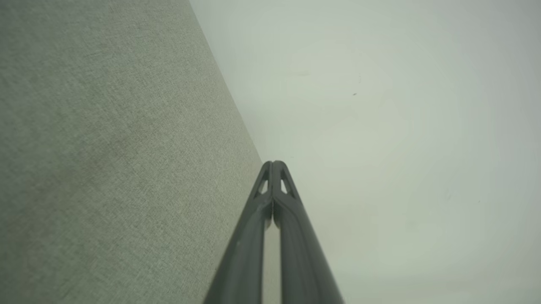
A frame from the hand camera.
Does pixel column 126, row 210 lie beyond 7 centimeters of the camera?
A. No
B. Yes
=> B. Yes
Which is at a greater distance from the camera, pixel column 231, row 144 or pixel column 386, row 135?
A. pixel column 231, row 144
B. pixel column 386, row 135
=> B. pixel column 386, row 135
Camera distance of pixel column 37, row 139?
A. 19 centimeters
B. 5 centimeters
C. 40 centimeters
D. 9 centimeters
=> D. 9 centimeters
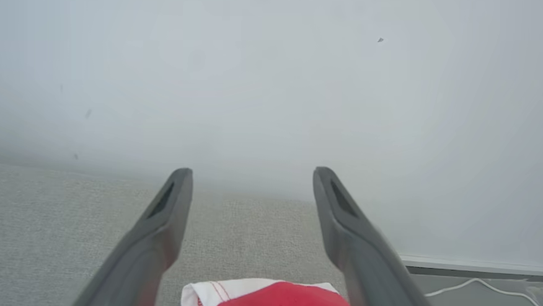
Does pixel column 132, row 209 lie beyond 20 centimeters of the camera?
A. No
B. Yes
=> B. Yes
Camera distance of pixel column 8, row 143?
A. 43 centimeters
B. 13 centimeters
C. 23 centimeters
D. 7 centimeters
=> A. 43 centimeters
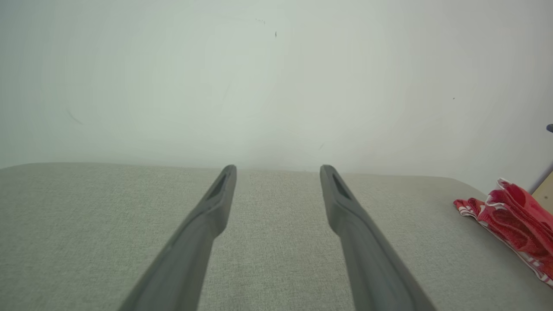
Does pixel column 375, row 46 lie beyond 30 centimeters of the camera?
A. Yes
B. No
=> A. Yes
Camera distance of pixel column 151, row 231?
A. 23 centimeters
B. 48 centimeters
=> A. 23 centimeters
